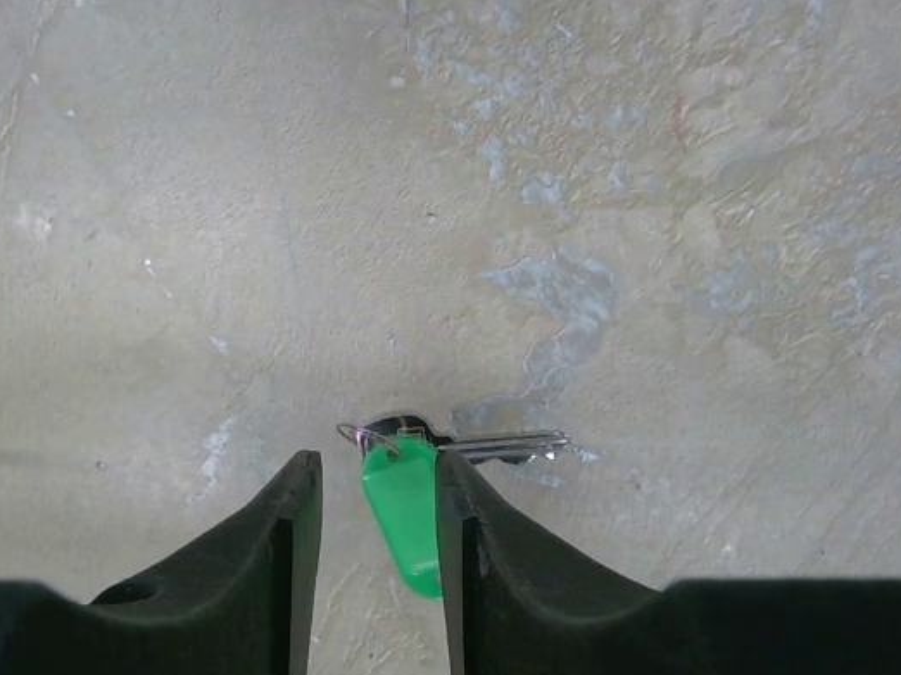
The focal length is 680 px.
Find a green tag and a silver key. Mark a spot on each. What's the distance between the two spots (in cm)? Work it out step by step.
Green tag: at (399, 482), depth ≈ 17.6 cm
Silver key: at (518, 447), depth ≈ 17.5 cm
Offset across the image ≈ 3.2 cm
Depth offset = 17.6 − 17.5 = 0.1 cm
Straight-line distance = √(offset across the image² + depth offset²) = √(3.2² + 0.1²) = 3.2 cm
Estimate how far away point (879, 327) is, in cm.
15.5
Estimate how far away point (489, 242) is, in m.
0.163
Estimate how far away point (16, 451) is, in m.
0.198
